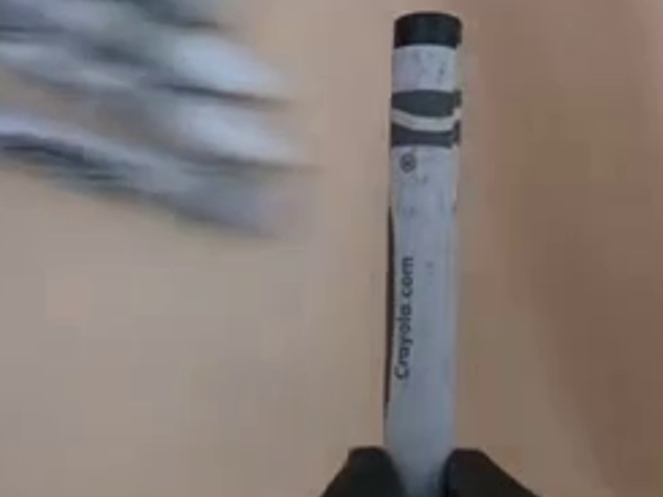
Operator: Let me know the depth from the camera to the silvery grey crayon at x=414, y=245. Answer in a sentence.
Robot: The camera is separated from the silvery grey crayon at x=414, y=245 by 10.1 cm.
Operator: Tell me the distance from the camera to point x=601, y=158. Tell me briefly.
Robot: The scene depth at point x=601, y=158 is 13.6 cm.
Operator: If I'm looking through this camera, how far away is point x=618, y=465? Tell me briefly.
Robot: Looking through the camera, point x=618, y=465 is about 13.3 cm away.
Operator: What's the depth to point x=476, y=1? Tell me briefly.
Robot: Measured from the camera, point x=476, y=1 is 14.0 cm away.
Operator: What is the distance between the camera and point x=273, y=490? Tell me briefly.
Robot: The camera is separated from point x=273, y=490 by 14.0 cm.
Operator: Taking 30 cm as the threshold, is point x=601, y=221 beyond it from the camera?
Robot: No.
